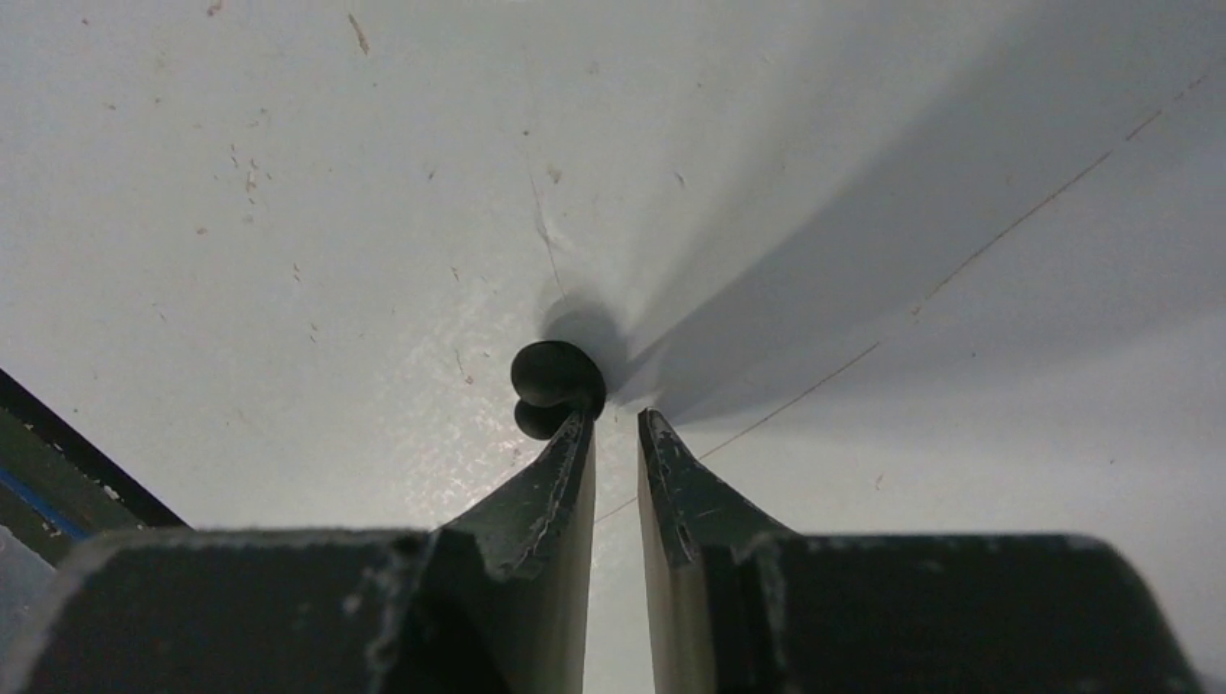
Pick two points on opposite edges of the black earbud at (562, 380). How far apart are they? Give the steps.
True size ≈ 2.0 cm
Edge pixels: (520, 399), (596, 366)
Size in the image = √((596 - 520)² + (399 - 366)²) = 83 px
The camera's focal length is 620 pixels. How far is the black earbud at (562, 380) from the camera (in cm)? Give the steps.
Depth = focal length × true size / size in the image = 620 × 2.0 / 83 = 14.9 cm
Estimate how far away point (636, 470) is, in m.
0.163
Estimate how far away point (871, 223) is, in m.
0.112
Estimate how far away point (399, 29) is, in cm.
12.3
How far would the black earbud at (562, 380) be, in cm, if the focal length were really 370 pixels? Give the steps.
Depth = focal length × true size / size in the image = 370 × 2.0 / 83 = 8.9 cm
